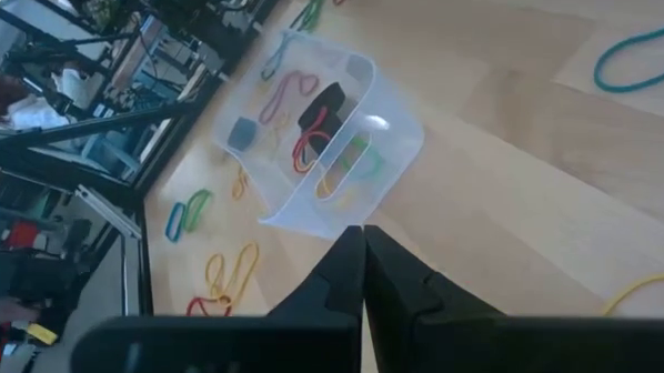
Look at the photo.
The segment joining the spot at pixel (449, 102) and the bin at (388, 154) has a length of 6.8 centimetres.
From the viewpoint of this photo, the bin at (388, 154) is 26.6 centimetres away.
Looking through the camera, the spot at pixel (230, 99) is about 58.9 centimetres away.
